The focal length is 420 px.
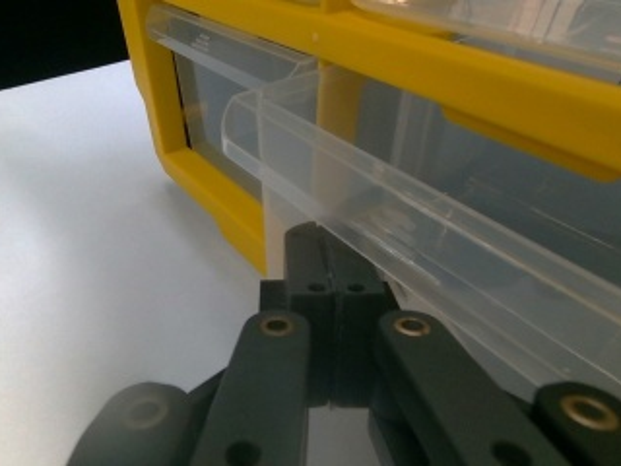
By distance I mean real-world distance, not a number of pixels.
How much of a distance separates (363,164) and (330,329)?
0.106 feet

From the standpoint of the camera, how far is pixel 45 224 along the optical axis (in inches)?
8.88

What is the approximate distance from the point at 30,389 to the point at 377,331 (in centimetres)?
14.9

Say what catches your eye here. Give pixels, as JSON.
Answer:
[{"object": "clear bottom-middle drawer", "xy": [412, 233]}]

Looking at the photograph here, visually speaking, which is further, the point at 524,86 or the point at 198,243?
the point at 198,243

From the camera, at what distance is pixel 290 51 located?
134 millimetres

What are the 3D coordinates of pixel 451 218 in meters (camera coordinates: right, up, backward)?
(0.024, 0.002, -0.074)

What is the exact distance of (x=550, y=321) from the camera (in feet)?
0.219

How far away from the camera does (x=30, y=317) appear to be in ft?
0.583

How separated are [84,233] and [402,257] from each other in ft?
0.644

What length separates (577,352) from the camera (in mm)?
66

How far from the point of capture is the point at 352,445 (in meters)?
0.136

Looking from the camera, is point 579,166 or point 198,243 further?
point 198,243

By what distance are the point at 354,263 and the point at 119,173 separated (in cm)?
22.4

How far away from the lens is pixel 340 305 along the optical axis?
8.0cm

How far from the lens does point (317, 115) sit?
0.112 meters

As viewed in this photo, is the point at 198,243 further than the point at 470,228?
Yes

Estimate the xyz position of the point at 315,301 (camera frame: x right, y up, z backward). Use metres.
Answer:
(0.001, -0.013, -0.082)
